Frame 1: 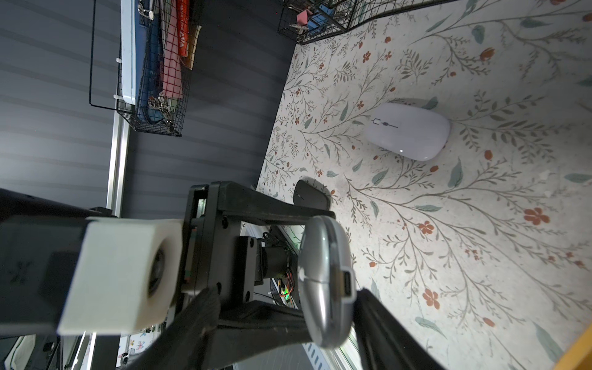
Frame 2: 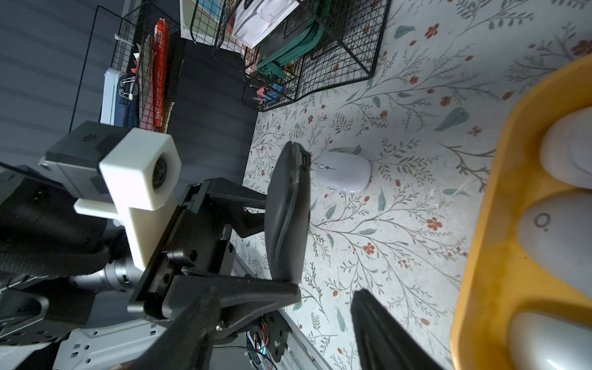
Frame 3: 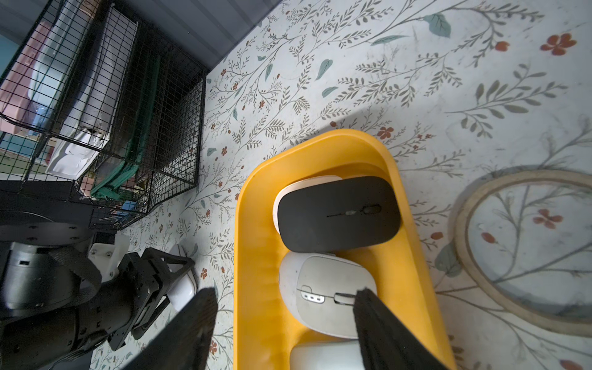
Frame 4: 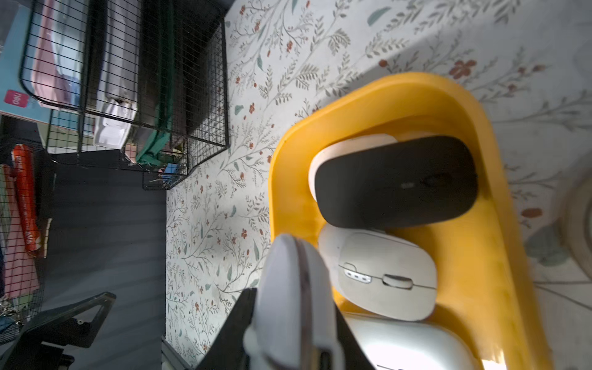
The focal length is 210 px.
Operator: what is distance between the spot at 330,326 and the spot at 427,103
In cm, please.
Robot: 13.6 cm
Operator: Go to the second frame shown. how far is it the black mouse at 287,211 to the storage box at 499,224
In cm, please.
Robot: 17.6 cm
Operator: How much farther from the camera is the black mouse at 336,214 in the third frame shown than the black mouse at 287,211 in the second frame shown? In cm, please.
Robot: 6.8 cm
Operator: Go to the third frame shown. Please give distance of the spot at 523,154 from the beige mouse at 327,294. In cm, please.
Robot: 18.0 cm
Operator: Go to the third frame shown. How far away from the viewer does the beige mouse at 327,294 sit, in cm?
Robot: 17.6 cm
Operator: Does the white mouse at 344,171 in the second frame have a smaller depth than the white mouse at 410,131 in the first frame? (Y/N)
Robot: N
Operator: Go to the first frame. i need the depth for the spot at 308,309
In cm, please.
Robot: 9.0 cm
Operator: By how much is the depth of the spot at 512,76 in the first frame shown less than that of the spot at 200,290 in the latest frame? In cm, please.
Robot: 26.1 cm
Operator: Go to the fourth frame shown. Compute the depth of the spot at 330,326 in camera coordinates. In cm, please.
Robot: 6.6 cm
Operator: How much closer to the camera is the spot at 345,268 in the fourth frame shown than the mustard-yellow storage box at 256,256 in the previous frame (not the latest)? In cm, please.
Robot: 6.0 cm
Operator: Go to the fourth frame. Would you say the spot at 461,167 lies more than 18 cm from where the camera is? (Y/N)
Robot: N
